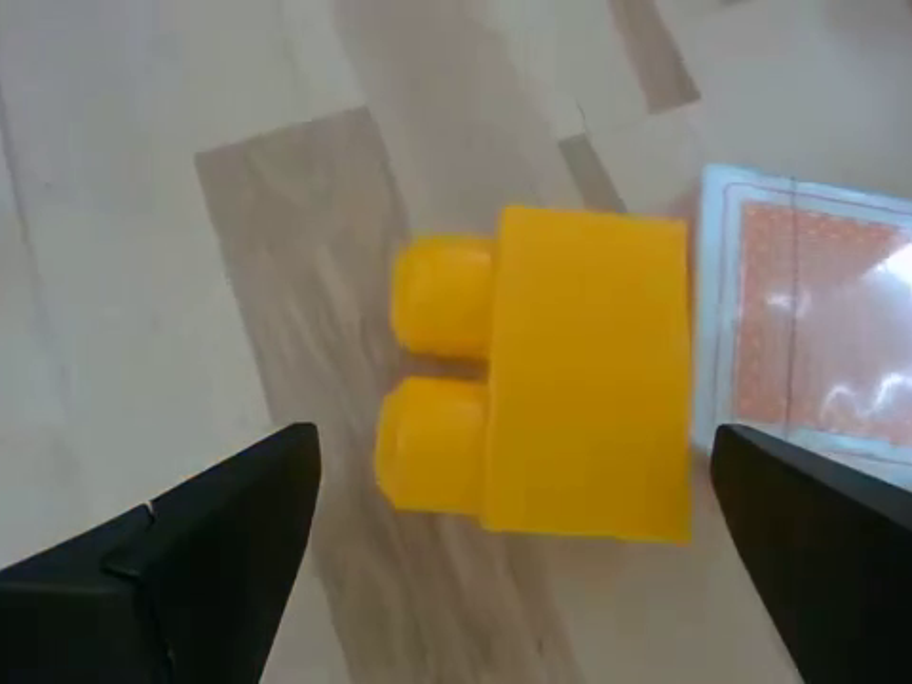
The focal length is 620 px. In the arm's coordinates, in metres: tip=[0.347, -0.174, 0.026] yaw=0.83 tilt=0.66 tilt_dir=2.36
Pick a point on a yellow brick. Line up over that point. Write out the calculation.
Yellow brick: at (548, 371)
Spot straight below the gripper: (520, 460)
Offset right in the picture ≈ 0.005 m
Offset up in the picture ≈ 0.017 m
Picture right, in the arm's axes = (cos(yaw), sin(yaw)) = (cos(0.83), sin(0.83)) = (0.675, 0.738)
Picture up, in the arm's axes = (-sin(yaw), cos(yaw)) = (-0.738, 0.675)
Move = offset right × picture right + offset up × picture up = 0.005 × (0.675, 0.738) + 0.017 × (-0.738, 0.675) = (-0.009, 0.015) m
Goal = tip + move = (0.347, -0.174) + (-0.009, 0.015) = (0.338, -0.159) m
Length of the move = √((-0.009)² + 0.015²) = 0.017 m
Lined up to begin with (within 0.02 m)? 0.017 < 0.02, so yes
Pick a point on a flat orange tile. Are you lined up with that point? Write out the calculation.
Flat orange tile: at (882, 342)
Spot straight below the gripper: (520, 460)
Offset right in the picture ≈ 0.088 m
Offset up in the picture ≈ 0.031 m
Picture right, in the arm's axes = (cos(yaw), sin(yaw)) = (cos(0.83), sin(0.83)) = (0.675, 0.738)
Picture up, in the arm's axes = (-sin(yaw), cos(yaw)) = (-0.738, 0.675)
Move = offset right × picture right + offset up × picture up = 0.088 × (0.675, 0.738) + 0.031 × (-0.738, 0.675) = (0.037, 0.086) m
Goal = tip + move = (0.347, -0.174) + (0.037, 0.086) = (0.384, -0.088) m
Length of the move = √(0.037² + 0.086²) = 0.094 m
Lined up (within 0.02 m)? 0.094 ≥ 0.02, so no
